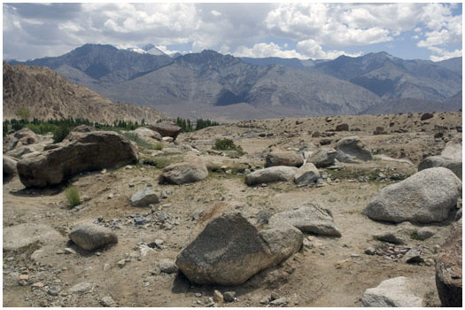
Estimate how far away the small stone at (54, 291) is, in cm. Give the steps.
Opposite edges: (47, 290), (60, 290)
True span: about 27.2 cm
Apparent span = 60 - 47 = 13 px
Focal length: about 380 px
Depth = focal length * true span / apparent span = 380 * 27.2 / 13 = 795.1 cm
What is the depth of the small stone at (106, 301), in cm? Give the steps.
Opposite edges: (99, 301), (114, 301)
True span: about 28.5 cm
Apparent span = 114 - 99 = 15 px
Depth = focal length * true span / apparent span = 380 * 28.5 / 15 = 722.0 cm
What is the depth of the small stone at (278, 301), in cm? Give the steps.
Opposite edges: (270, 304), (286, 298)
True span: about 31.8 cm
Apparent span = sqrt((286 - 270)^2 + (304 - 298)^2) = 17 px
Depth = focal length * true span / apparent span = 380 * 31.8 / 17 = 710.8 cm
